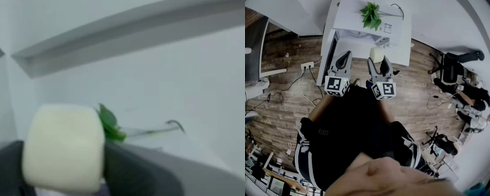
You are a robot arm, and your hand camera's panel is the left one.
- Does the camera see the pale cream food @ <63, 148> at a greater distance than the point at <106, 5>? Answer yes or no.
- No.
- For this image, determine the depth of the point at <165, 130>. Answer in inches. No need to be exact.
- 18 inches.
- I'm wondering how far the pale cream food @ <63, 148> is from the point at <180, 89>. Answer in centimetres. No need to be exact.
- 70 centimetres.
